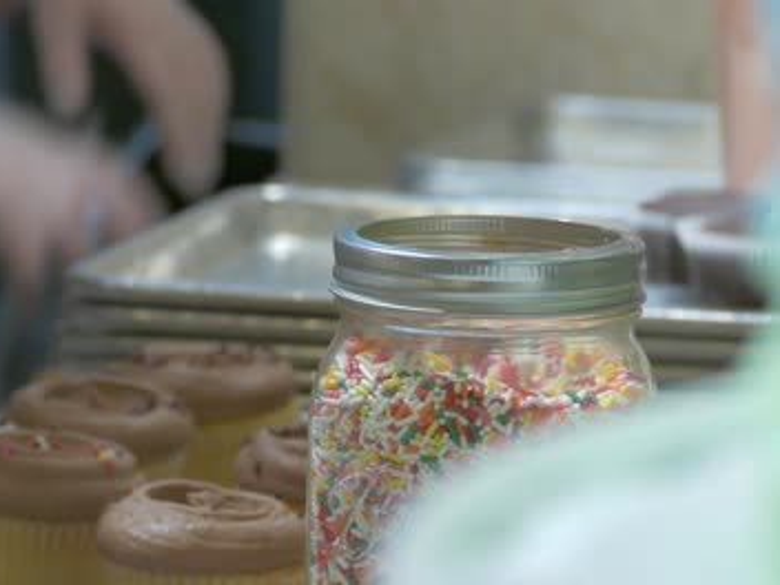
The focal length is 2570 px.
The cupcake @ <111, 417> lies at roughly 38 inches from the camera.
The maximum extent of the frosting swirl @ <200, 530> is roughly 3 inches.
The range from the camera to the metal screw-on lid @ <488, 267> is 29 inches.
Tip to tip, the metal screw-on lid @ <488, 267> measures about 3 inches.
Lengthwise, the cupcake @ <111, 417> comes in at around 3 inches.
